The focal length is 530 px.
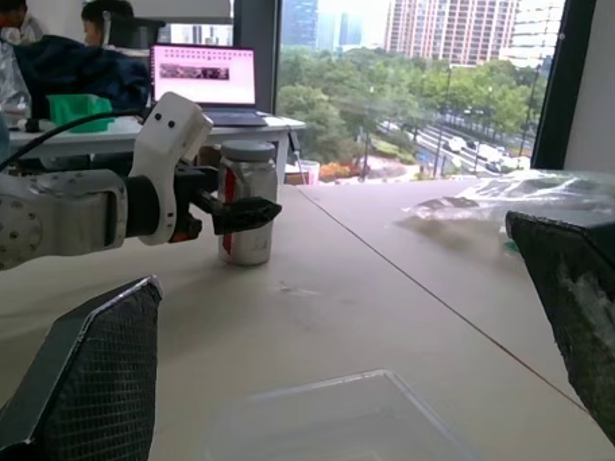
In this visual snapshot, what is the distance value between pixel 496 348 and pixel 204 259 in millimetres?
275

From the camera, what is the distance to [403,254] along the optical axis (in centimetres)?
57.9

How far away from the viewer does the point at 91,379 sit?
7.0cm

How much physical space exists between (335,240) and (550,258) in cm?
51.4

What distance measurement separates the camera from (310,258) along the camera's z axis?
55.4 centimetres

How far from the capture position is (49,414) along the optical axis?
61 mm

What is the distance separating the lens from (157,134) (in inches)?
15.66

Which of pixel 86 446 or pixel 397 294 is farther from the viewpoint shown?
pixel 397 294

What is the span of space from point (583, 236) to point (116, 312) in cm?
7.2

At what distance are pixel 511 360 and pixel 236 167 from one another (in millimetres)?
279

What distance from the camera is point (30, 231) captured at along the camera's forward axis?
1.107 ft

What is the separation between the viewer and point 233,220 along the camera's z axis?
452 mm

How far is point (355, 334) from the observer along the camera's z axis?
0.413 metres

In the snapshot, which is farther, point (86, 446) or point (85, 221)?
point (85, 221)

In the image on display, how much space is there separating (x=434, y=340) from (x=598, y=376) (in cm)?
34.8

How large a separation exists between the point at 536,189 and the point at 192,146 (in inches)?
17.44

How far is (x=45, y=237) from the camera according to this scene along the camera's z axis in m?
0.346

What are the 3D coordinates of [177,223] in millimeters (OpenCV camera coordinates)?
(-106, -6, 431)

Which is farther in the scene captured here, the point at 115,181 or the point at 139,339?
the point at 115,181

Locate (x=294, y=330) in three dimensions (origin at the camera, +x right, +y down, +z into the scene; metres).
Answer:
(-0.010, 0.077, 0.405)

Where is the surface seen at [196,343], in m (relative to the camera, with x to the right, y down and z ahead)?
(-0.076, 0.077, 0.360)

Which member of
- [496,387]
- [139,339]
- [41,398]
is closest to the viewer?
[41,398]

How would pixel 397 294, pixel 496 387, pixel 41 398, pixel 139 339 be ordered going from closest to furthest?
1. pixel 41 398
2. pixel 139 339
3. pixel 496 387
4. pixel 397 294
